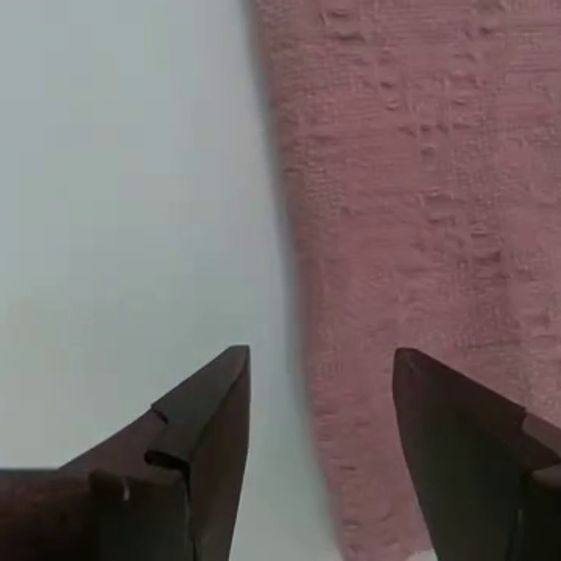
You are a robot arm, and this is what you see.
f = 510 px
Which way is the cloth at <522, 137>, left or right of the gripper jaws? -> right
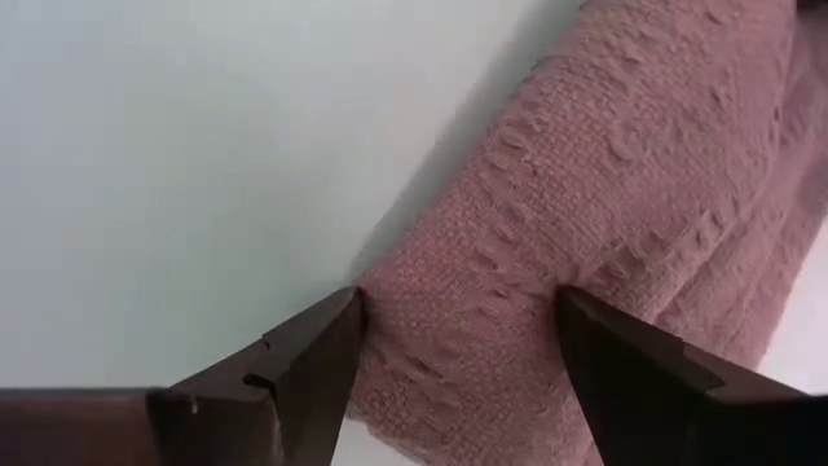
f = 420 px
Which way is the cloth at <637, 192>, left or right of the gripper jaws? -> right
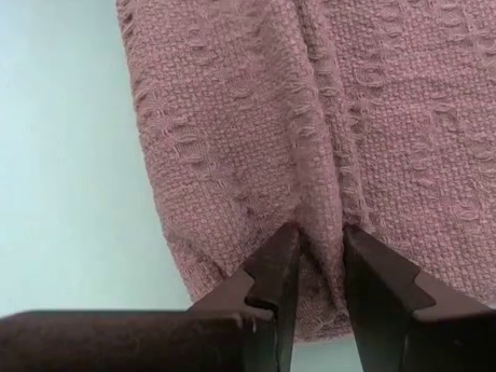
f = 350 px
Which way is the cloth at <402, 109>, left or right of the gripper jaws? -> right
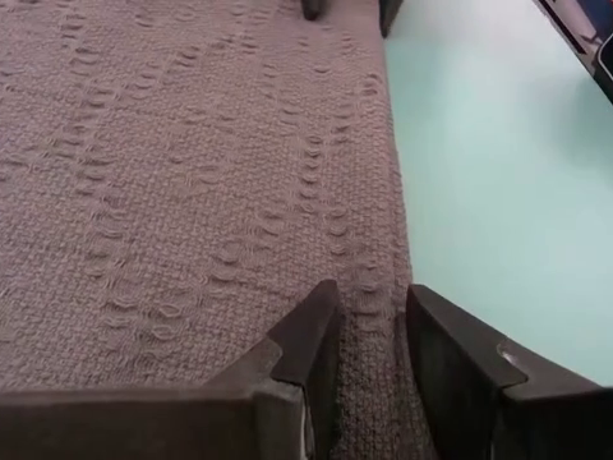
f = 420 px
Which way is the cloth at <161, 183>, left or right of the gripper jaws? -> left
